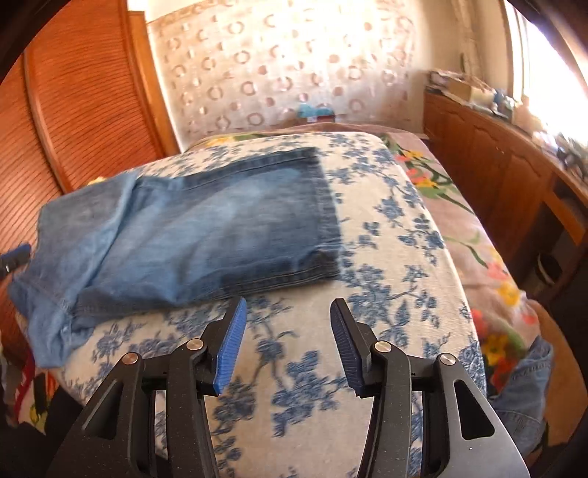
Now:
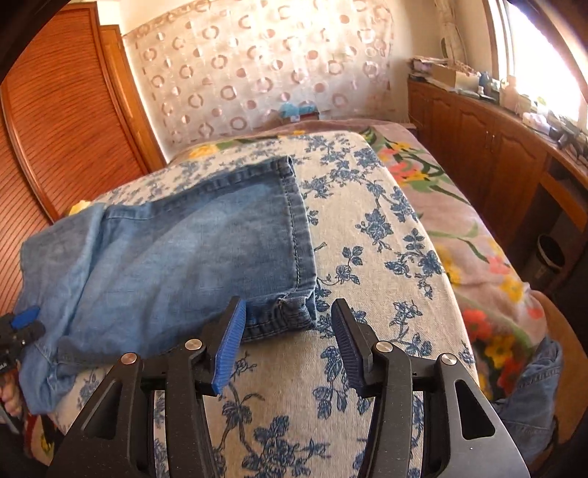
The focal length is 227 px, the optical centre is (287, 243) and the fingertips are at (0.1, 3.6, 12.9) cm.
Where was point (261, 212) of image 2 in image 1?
[292, 190]
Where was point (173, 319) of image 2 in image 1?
[210, 270]
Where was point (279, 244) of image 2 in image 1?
[310, 215]
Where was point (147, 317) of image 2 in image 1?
[184, 269]
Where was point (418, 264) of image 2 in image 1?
[424, 239]
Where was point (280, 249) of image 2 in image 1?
[310, 218]
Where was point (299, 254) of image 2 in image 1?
[327, 223]
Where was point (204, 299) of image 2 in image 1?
[242, 254]
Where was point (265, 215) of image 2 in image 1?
[296, 193]
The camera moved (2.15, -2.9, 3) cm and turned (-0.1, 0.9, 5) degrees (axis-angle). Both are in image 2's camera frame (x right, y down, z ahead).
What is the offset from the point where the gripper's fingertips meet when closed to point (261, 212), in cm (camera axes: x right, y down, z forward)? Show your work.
Match in image 1: (292, 190)
Lens distortion: small
With the camera's turn undone = (292, 190) rotated by (0.1, -0.9, -5) degrees = (284, 190)
Parallax in x = 284 − 261 = 23 px
Pixels from centre = 284 − 287 = -3 px
Depth = (focal length × move right − pixels from centre × move ahead) / parallax = (227 × 2.15 − (-3) × 3) / 23 = (488.05 − (-9)) / 23 = 497.05 / 23 = 21.6 cm
Right of the camera = (x − centre x) × depth / focal length = (261 − 287) × 21.6 / 227 = -2.5 cm
Down from the camera = (y − centre y) × depth / focal length = (212 − 243) × 21.6 / 227 = -2.9 cm
From the fingertips = (right, down, depth) − fingertips = (-2.5, -2.9, 21.6) − (0.1, 3.6, 12.9) = (-2.6, -6.5, 8.7) cm
If I closed now, would that point be between the fingertips? no
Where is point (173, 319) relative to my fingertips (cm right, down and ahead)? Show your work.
Match in image 1: (210, 270)
Lens distortion: too large to triangulate
Depth by eye ≈ 14.6 cm
Right of the camera ≈ -8.5 cm
Down from the camera ≈ 5.6 cm
From the fingertips = (right, down, depth) − fingertips = (-8.5, 5.6, 14.6) − (0.1, 3.6, 12.9) = (-8.6, 2.0, 1.7) cm
If I closed now, would that point be between the fingertips? no
